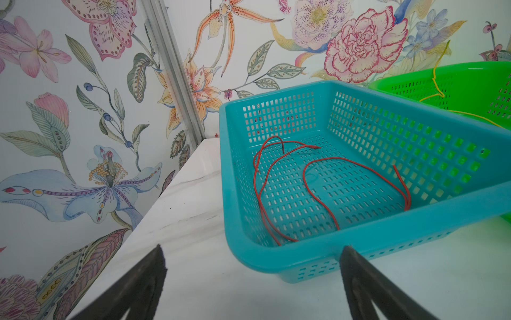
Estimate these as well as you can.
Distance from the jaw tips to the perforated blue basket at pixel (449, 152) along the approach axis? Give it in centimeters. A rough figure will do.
~11 cm
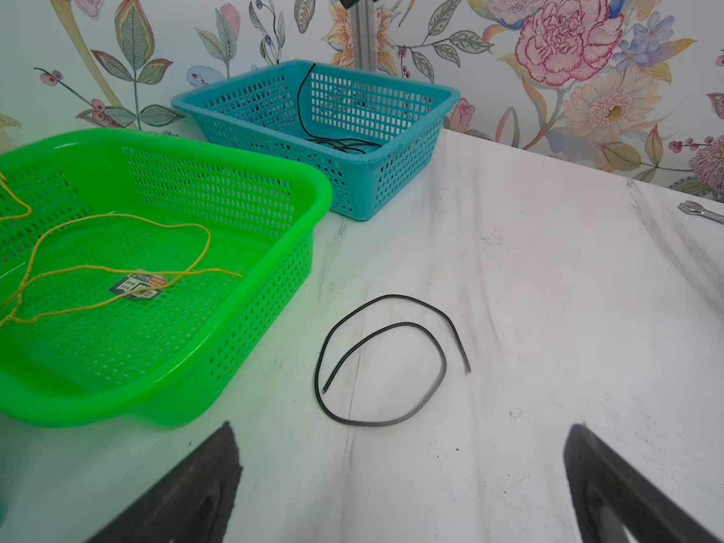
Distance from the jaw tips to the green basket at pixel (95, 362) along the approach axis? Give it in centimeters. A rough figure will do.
~16 cm
